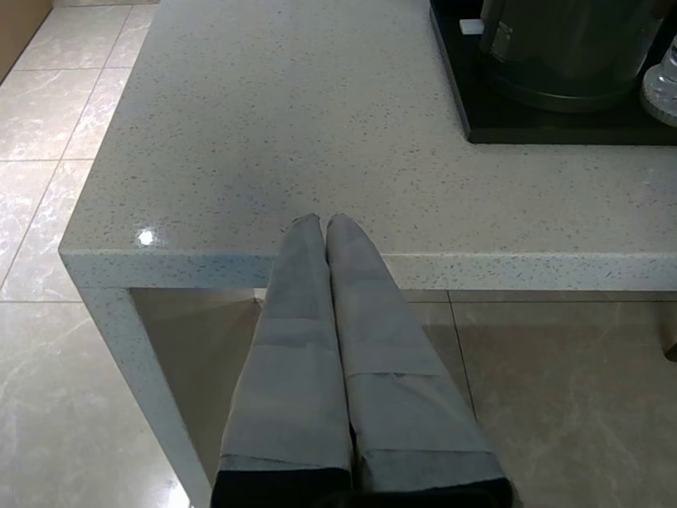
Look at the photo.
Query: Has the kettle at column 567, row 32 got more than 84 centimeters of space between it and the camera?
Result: No.
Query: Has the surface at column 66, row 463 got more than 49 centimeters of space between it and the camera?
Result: Yes.
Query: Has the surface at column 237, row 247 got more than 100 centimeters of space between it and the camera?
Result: No.
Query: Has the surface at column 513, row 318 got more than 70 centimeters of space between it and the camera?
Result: Yes.
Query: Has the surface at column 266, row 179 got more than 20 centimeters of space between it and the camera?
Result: Yes.
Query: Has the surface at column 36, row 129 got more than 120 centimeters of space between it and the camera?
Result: Yes.
